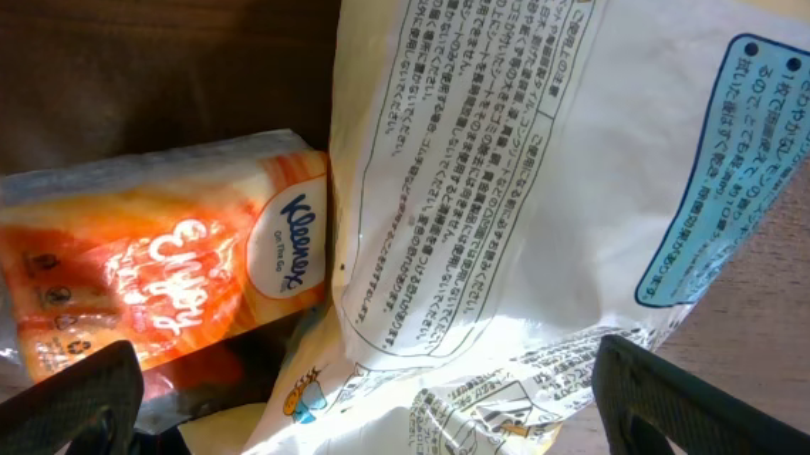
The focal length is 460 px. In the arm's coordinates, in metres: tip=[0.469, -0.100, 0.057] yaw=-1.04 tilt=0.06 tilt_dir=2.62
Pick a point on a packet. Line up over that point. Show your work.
Packet: at (159, 246)
Spot straight below the gripper: (366, 359)
Offset right in the picture: about -0.047 m
Offset up in the picture: about 0.017 m
Picture right, in the arm's axes = (cos(yaw), sin(yaw)) = (cos(-1.04), sin(-1.04)) = (0.506, -0.862)
Picture up, in the arm's axes = (-sin(yaw), cos(yaw)) = (0.862, 0.506)
Move = offset right * picture right + offset up * picture up = -0.047 * (0.506, -0.862) + 0.017 * (0.862, 0.506) = (-0.009, 0.049) m
New position = tip + move = (0.469, -0.100) + (-0.009, 0.049) = (0.460, -0.051) m
Length of the move = sqrt((-0.009)^2 + 0.049^2) = 0.050 m
Lined up before the move (within 0.02 m)? 0.050 >= 0.02, so no
